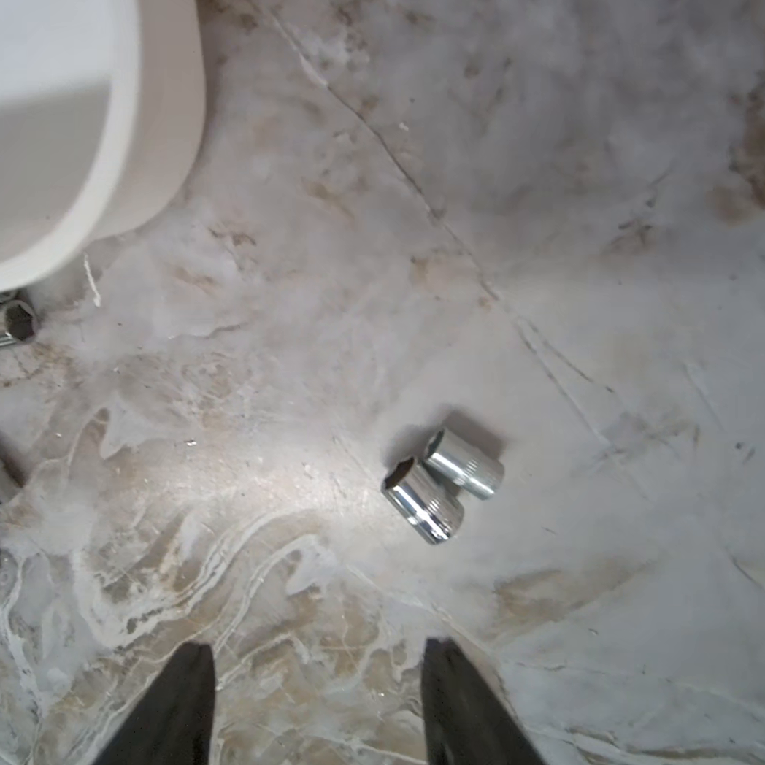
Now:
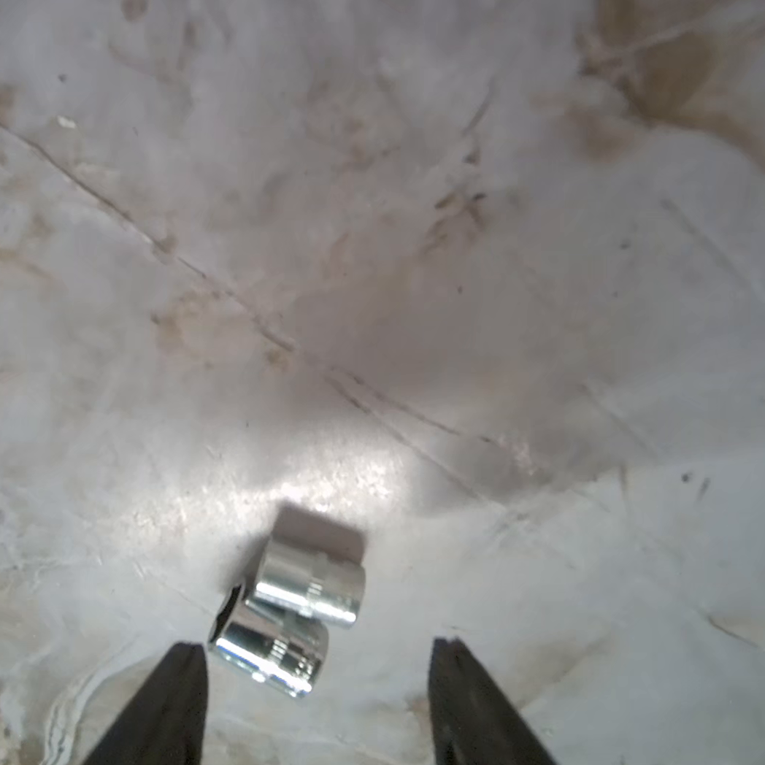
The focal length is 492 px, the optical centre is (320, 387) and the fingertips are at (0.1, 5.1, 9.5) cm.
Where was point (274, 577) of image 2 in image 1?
[445, 452]
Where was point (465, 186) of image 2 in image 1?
[641, 219]
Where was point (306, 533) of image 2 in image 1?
[467, 431]
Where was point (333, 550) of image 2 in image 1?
[483, 447]
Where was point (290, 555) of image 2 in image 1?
[457, 441]
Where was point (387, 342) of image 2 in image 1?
[562, 308]
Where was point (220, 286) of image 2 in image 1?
[464, 247]
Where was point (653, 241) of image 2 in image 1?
[750, 279]
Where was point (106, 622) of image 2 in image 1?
[292, 473]
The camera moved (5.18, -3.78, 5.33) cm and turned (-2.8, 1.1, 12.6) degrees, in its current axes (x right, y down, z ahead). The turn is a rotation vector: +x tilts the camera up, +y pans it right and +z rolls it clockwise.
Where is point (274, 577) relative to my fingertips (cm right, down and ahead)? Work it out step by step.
Match in image 1: (445, 452)
Lens distortion: small
With the camera's turn undone = (445, 452) rotated by (2.8, -1.1, -12.6) degrees = (443, 400)
Disparity in y = 400 - 577 = -177 px
Pixels from centre = 400 - 387 = 13 px
Depth = (focal length * move down - pixels from centre * move ahead) / disparity = (492 * (-3.78) - 13 * 5.33) / (-177) = (-1859.76 - 69.29) / (-177) = -1929.05 / (-177) = 10.9 cm
Right of the camera ≈ -1.0 cm
Down from the camera ≈ 3.9 cm
Offset = (right, down, depth) - fingertips = (-1.0, 3.9, 10.9) - (0.1, 5.1, 9.5) = (-1.1, -1.2, 1.4) cm
If I closed now, would that point be between the fingertips? no
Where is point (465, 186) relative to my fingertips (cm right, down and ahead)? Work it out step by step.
Match in image 1: (641, 219)
Lens distortion: small
With the camera's turn undone = (641, 219) rotated by (2.8, -1.1, -12.6) degrees = (587, 128)
Disparity in x = 587 - 465 = 122 px
Pixels from centre = 587 - 320 = 267 px
Depth = (focal length * move right - pixels from centre * move ahead) / disparity = (492 * 5.18 - 267 * 5.33) / 122 = (2548.56 - 1423.11) / 122 = 1125.45 / 122 = 9.2 cm
Right of the camera ≈ 2.7 cm
Down from the camera ≈ -3.5 cm
Offset = (right, down, depth) - fingertips = (2.7, -3.5, 9.2) - (0.1, 5.1, 9.5) = (2.6, -8.6, -0.3) cm
If I closed now, would that point be between the fingertips? no
